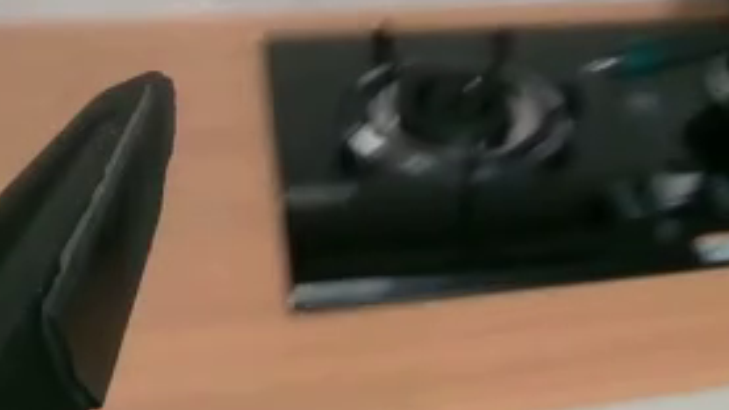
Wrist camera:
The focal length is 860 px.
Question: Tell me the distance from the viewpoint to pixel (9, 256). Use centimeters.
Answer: 9.2

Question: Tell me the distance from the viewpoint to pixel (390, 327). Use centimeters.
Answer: 59.5

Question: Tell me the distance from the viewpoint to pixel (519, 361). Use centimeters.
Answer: 57.5

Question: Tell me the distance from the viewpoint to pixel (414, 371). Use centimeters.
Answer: 56.7

